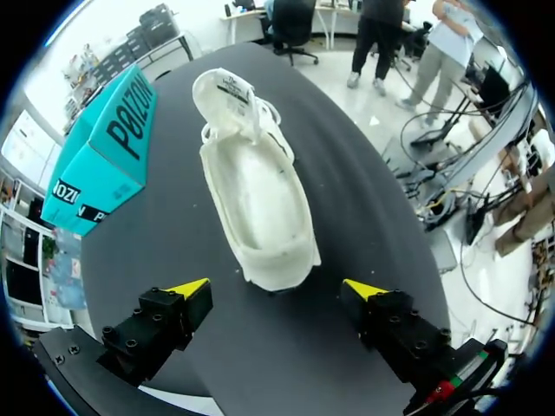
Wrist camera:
- Report the depth value at the spot at pixel (421, 155). In centimeters, please. Format: JSON
- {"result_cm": 71.5}
- Which one is closer to the lens, the spot at pixel (394, 90) or the spot at pixel (329, 164), in this image? Format: JSON
- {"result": "spot at pixel (329, 164)"}
- Of the spot at pixel (317, 289) and the spot at pixel (247, 103), which one is farther from the camera? Format: JSON
- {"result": "spot at pixel (317, 289)"}
- In this picture, how far from the camera is the spot at pixel (331, 70) (centimeters)? Format: JSON
- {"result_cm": 154.7}
- In this picture, how far from the camera is the spot at pixel (123, 183) (centimeters)? Format: JSON
- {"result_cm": 23.9}
- Determine the distance from the spot at pixel (394, 90) to the spot at pixel (317, 289). In centimeters, please. Format: JSON
- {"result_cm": 226.7}
- Please compute the straight-line distance between the spot at pixel (421, 155) and the spot at pixel (123, 183). In centimeters, please. Format: JSON
- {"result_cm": 116.4}
